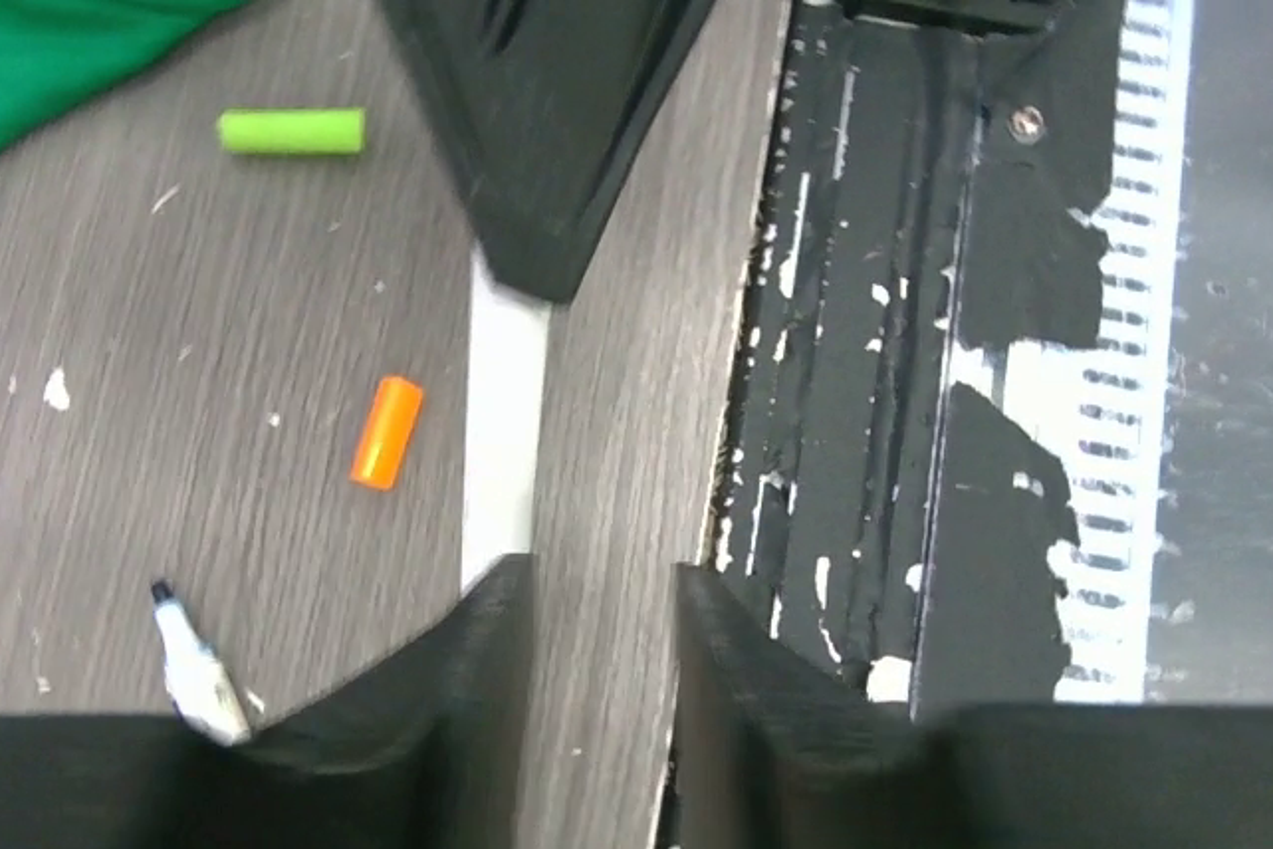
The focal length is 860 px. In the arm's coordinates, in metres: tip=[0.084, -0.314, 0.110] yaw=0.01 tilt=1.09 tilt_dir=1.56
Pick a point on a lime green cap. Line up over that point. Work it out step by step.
Lime green cap: pixel (258, 129)
Going straight down, the gripper lands at: (588, 618)
Gap right in the picture ~ -0.096 m
Gap up in the picture ~ 0.138 m
Picture right, in the arm's axes = (cos(yaw), sin(yaw)) = (cos(0.01), sin(0.01)) = (1.000, 0.010)
Picture up, in the arm's axes = (-sin(yaw), cos(yaw)) = (-0.010, 1.000)
Move = gap right * picture right + gap up * picture up = -0.096 * (1.000, 0.010) + 0.138 * (-0.010, 1.000) = (-0.097, 0.137) m
New position = tip + move = (0.084, -0.314) + (-0.097, 0.137) = (-0.013, -0.177) m
Distance to move = sqrt((-0.097)**2 + 0.137**2) = 0.168 m
Lined up already (within 0.02 m)? 0.168 >= 0.02, so no
